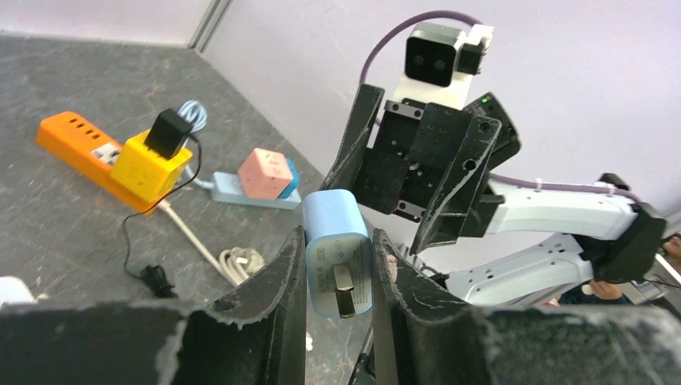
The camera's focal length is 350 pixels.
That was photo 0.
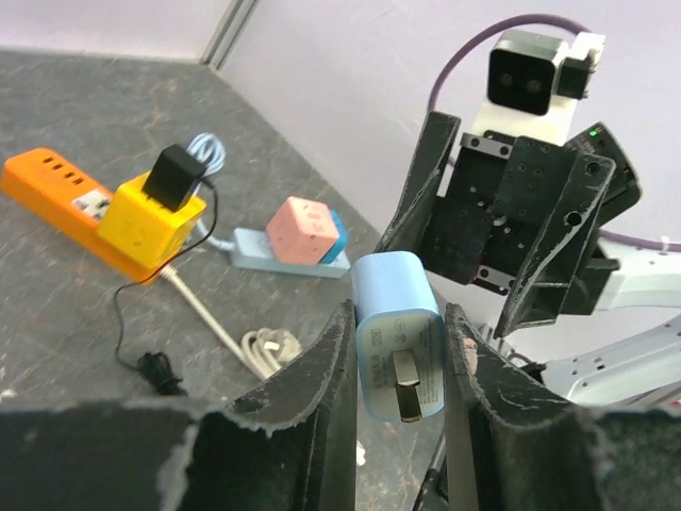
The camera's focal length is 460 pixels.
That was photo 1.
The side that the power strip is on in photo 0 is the left.
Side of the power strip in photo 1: left.
